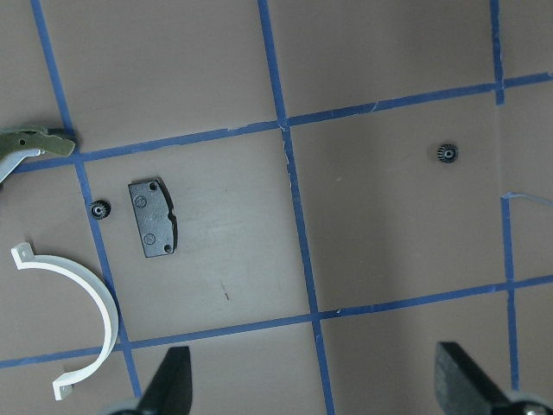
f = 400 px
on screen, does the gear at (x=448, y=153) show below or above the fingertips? above
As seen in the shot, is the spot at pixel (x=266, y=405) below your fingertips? yes
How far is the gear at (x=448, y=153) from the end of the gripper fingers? roughly 36.5 cm
